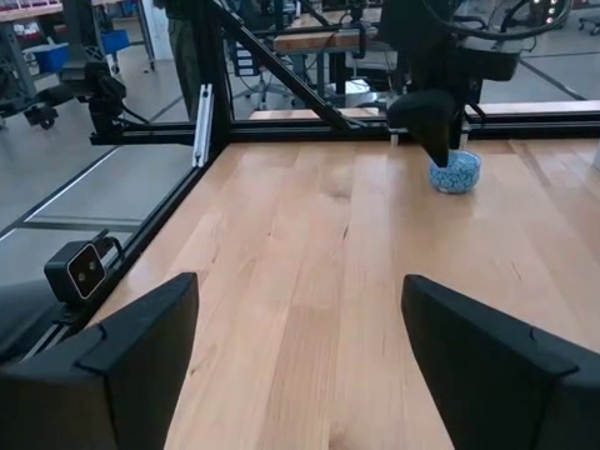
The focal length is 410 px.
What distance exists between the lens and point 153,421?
0.075m

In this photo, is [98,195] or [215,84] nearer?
[215,84]

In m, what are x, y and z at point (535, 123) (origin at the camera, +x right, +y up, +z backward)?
(0.375, 0.163, -0.676)

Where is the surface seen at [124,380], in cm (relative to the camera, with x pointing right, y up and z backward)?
(-2.8, -2.5, -6.2)

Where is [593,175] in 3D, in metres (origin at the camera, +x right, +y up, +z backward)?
(0.378, 0.064, -0.554)

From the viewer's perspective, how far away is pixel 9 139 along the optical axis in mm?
3567

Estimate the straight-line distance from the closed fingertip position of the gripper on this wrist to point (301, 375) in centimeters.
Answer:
22.0

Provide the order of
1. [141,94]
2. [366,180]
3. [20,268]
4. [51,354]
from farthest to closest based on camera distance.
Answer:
[141,94], [20,268], [366,180], [51,354]

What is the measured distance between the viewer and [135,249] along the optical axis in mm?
459

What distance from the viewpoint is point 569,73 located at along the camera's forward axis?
3818mm

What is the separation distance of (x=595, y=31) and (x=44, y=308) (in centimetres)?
662.9

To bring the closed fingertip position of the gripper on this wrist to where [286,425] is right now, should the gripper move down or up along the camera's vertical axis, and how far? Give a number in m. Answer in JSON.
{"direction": "down", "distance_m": 0.118}

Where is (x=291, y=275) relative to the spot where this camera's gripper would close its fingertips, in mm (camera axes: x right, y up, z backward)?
(-11, -33, -300)

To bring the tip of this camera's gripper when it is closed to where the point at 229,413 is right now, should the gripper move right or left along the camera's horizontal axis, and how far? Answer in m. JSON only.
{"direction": "left", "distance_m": 0.052}

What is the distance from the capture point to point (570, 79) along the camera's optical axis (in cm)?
366.2

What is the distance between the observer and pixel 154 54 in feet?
15.943

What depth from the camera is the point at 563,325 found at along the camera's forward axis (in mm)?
341

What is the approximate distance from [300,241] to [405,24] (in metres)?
0.242

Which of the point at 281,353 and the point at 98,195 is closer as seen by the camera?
the point at 281,353

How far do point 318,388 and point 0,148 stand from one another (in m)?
4.161

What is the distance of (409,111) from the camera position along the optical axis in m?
0.441

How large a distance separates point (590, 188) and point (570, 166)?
6.4 centimetres

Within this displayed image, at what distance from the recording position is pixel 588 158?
1.959 feet

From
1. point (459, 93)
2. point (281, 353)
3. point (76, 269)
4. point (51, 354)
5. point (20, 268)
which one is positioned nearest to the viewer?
point (51, 354)

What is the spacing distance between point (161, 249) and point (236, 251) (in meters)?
0.091

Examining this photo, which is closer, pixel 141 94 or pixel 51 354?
pixel 51 354

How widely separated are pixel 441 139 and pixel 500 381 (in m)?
0.435
